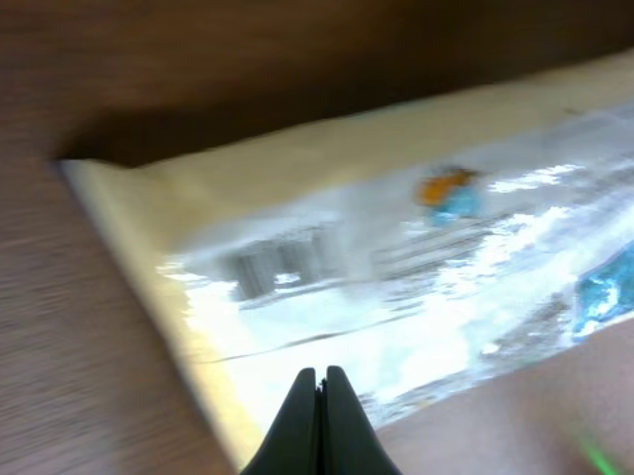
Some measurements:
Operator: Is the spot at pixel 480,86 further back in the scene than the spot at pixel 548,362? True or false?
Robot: False.
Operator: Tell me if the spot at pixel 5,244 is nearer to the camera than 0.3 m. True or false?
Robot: True.
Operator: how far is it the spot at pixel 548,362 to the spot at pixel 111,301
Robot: ~0.221 m.
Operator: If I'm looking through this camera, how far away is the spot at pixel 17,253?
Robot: ~0.114 m.
